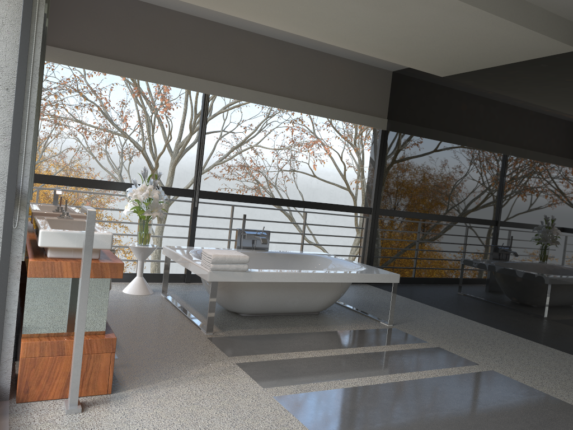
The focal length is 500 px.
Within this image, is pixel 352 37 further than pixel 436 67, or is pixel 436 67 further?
pixel 436 67

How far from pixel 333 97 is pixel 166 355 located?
13.9ft

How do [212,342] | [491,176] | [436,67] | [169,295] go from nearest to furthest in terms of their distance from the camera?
[212,342] → [169,295] → [491,176] → [436,67]

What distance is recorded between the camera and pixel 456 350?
4.20 meters

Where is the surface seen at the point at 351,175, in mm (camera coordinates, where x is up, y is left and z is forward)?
(611, -1145, 8788)

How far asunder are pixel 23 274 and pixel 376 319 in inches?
124

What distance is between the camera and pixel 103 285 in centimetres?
264

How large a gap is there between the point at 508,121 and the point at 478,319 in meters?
2.14

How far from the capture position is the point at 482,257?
212 inches

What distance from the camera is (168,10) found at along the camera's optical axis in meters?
5.36

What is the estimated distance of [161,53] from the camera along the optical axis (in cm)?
537

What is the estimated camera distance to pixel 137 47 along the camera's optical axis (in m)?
5.24

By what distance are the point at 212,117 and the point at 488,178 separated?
14019mm

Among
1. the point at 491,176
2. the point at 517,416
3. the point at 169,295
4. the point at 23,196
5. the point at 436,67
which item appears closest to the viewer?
the point at 23,196

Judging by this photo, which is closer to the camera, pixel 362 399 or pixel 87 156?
pixel 362 399

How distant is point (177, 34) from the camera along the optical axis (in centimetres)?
543

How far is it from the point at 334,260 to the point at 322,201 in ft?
9.67

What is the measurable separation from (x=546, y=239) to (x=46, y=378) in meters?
4.37

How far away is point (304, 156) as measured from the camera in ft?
26.7

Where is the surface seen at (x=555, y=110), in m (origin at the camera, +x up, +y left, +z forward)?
(0.96, -2.59, 4.77)

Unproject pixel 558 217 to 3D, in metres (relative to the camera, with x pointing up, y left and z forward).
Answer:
(-0.07, -2.56, 4.67)

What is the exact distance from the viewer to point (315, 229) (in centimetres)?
830
